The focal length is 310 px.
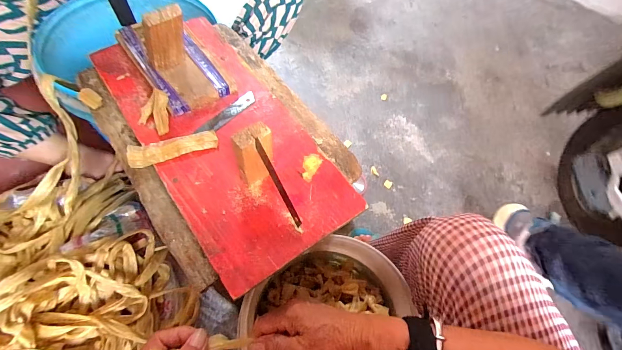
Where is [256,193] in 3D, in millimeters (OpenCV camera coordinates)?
(-59, 20, 332)

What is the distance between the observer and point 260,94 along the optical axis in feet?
1.323

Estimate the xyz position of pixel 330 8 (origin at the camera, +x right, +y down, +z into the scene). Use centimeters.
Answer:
(7.9, -67.9, 124.4)

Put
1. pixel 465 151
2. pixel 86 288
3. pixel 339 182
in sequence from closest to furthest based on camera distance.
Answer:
pixel 339 182 < pixel 86 288 < pixel 465 151

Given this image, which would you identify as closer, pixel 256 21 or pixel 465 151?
pixel 256 21

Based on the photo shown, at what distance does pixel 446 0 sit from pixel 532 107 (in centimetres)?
63.4

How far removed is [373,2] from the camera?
1316mm

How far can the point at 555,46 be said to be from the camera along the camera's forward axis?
1.264 metres

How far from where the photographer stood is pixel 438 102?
41.13 inches

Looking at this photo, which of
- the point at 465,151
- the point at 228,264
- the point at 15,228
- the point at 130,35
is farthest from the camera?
the point at 465,151

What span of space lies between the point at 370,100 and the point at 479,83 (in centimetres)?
42.4

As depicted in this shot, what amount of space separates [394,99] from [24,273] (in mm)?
1033

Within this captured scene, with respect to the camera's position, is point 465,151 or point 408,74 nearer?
point 465,151

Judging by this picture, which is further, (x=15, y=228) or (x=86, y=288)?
(x=15, y=228)

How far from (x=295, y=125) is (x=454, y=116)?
2.704ft

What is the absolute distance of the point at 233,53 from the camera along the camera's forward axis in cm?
44.1

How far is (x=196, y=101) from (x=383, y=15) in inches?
45.29

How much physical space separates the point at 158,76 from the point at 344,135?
0.636 meters

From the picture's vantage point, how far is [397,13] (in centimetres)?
128.4

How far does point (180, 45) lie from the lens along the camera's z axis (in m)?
0.372

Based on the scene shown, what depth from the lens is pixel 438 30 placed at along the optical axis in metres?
1.248

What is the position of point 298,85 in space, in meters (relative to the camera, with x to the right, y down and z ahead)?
(-0.042, -0.301, 1.030)

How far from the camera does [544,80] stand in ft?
3.762
